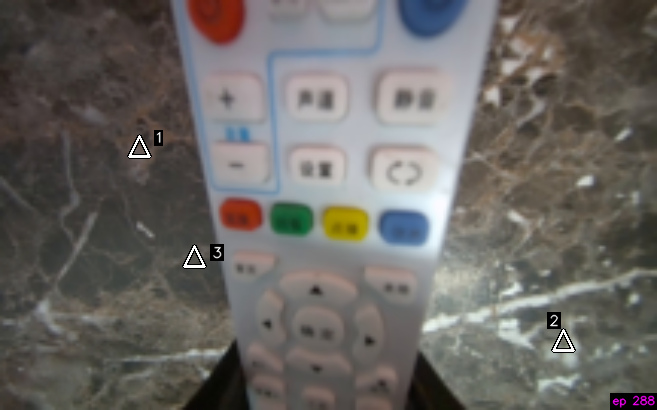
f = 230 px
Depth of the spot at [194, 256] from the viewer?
108 millimeters.
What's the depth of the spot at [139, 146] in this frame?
99 millimeters.
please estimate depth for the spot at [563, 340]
109 millimeters.
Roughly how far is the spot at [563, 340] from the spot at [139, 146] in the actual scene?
211 millimeters.
